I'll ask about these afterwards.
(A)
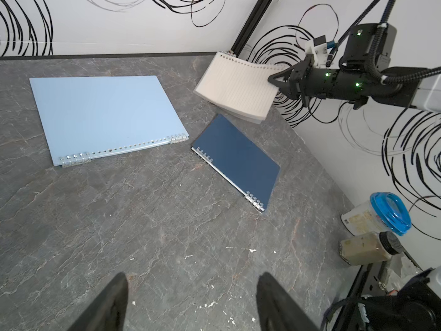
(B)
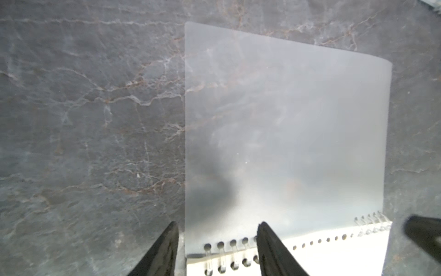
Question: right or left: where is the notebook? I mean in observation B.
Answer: right

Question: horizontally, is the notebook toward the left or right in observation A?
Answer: left

